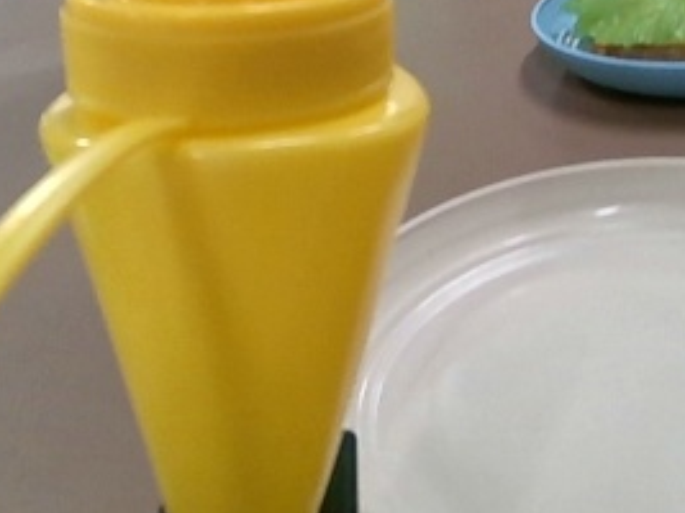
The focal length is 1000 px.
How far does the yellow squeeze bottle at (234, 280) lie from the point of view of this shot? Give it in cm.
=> 10.1 cm.
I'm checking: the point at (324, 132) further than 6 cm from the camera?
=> Yes.
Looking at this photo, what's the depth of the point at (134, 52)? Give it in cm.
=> 9.3 cm.
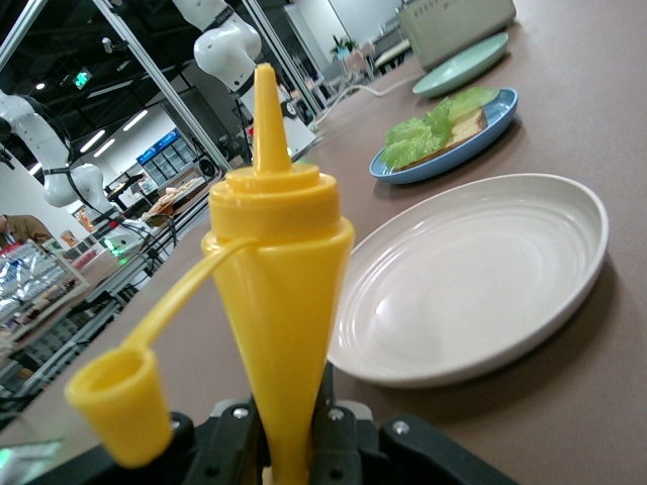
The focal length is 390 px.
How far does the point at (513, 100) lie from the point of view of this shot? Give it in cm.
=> 45.1 cm.
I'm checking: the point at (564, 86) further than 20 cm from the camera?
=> Yes.
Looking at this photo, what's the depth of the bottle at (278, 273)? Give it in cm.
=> 9.7 cm.
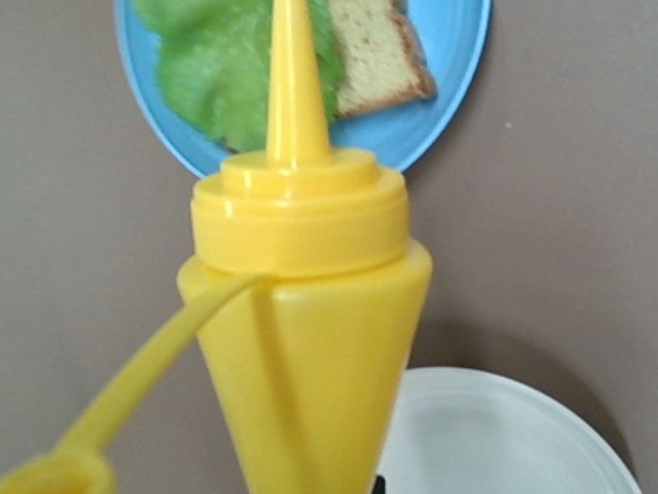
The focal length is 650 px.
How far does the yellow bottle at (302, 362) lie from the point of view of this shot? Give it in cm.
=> 9.9 cm.
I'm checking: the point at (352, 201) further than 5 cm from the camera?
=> Yes.
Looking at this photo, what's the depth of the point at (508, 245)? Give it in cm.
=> 32.0 cm.
